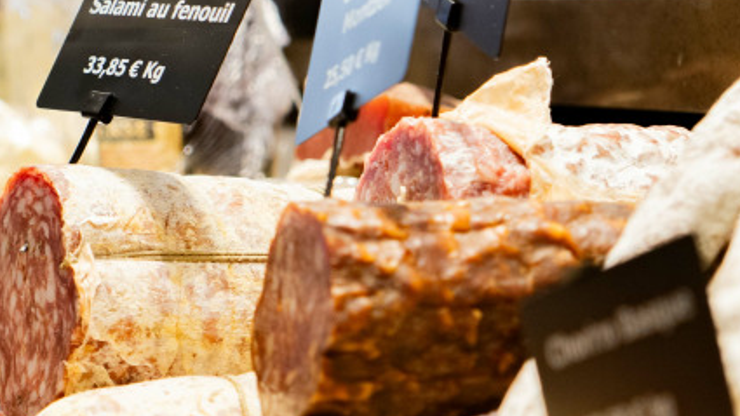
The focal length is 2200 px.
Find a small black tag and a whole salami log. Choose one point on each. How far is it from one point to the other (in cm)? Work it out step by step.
Small black tag: at (631, 373), depth ≈ 54.6 cm
Whole salami log: at (410, 305), depth ≈ 64.1 cm
Gap across the image ≈ 4.8 cm
Depth gap = 64.1 − 54.6 = 9.5 cm
Straight-line distance = √(gap across the image² + depth gap²) = √(4.8² + 9.5²) = 10.6 cm
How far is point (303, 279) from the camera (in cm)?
65.4
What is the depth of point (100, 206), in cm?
79.8
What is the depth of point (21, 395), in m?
0.826
